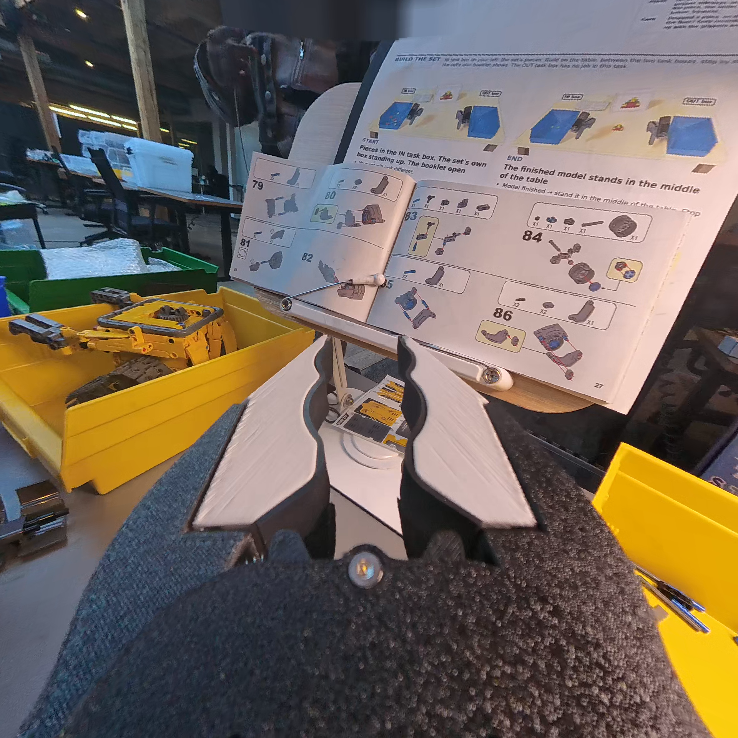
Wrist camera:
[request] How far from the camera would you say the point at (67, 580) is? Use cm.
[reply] Somewhere near 22 cm.
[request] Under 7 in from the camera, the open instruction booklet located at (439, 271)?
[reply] no
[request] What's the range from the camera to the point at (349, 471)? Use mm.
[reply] It's 334 mm away.
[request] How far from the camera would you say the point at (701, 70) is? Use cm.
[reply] About 20 cm from the camera.
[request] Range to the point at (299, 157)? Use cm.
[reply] Close to 32 cm.
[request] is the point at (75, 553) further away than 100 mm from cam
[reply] yes
